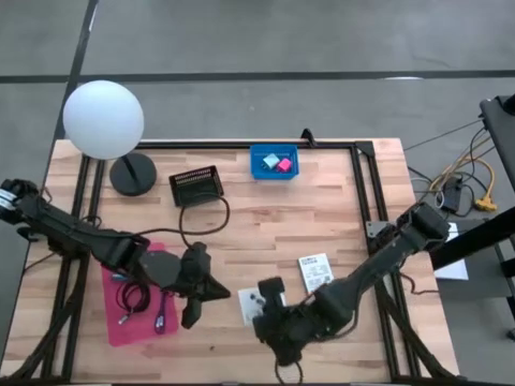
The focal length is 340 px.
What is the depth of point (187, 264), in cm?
66.3
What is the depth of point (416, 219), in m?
0.666
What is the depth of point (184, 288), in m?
0.675
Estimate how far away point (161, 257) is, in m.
0.594
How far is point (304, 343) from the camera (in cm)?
62.1
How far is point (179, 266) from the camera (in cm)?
67.8
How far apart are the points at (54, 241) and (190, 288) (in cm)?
41.9
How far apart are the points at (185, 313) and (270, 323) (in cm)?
19.1
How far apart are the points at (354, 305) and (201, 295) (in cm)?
28.5
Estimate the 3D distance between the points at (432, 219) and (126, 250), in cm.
59.0
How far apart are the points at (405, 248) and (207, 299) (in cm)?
39.2
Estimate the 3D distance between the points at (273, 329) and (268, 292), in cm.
8.3
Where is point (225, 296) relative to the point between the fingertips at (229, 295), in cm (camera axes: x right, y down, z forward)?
-0.7, 0.0, -0.8
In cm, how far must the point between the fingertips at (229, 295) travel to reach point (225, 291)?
1.5
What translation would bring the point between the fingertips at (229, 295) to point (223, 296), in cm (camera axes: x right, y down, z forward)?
-1.2, -0.1, -1.0
